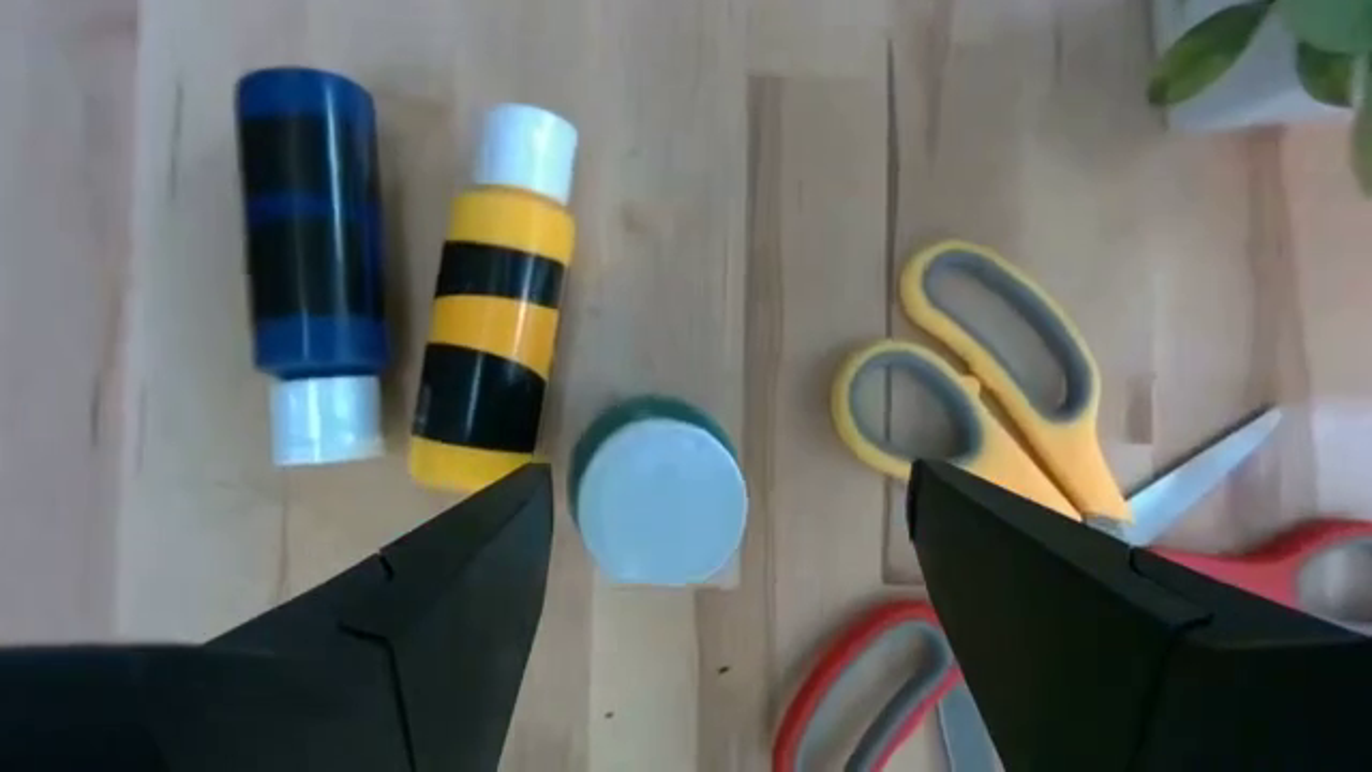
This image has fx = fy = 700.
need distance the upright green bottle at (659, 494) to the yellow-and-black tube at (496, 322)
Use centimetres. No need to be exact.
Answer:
Around 8cm, point to point.
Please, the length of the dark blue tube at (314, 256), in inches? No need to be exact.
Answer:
Somewhere around 4in.
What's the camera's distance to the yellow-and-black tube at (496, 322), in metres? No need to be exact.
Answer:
Somewhere near 0.17m.
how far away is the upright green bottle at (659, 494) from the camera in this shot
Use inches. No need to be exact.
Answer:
4in or so.
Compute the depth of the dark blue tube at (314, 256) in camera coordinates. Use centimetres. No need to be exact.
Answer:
Somewhere near 17cm.
